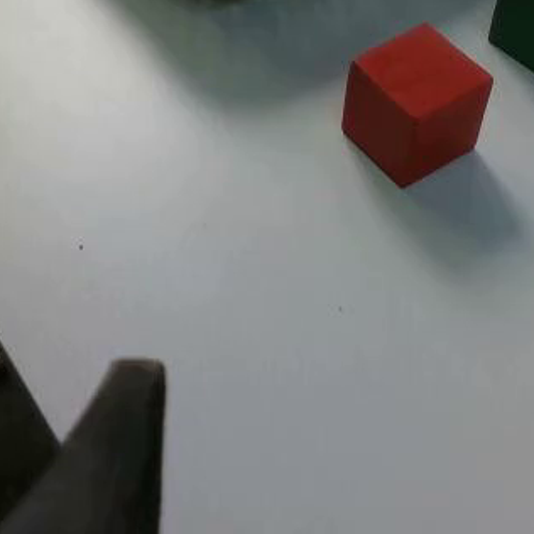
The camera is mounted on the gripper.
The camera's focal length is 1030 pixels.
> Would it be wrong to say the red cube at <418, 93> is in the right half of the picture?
no
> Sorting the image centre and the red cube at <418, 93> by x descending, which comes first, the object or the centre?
the object
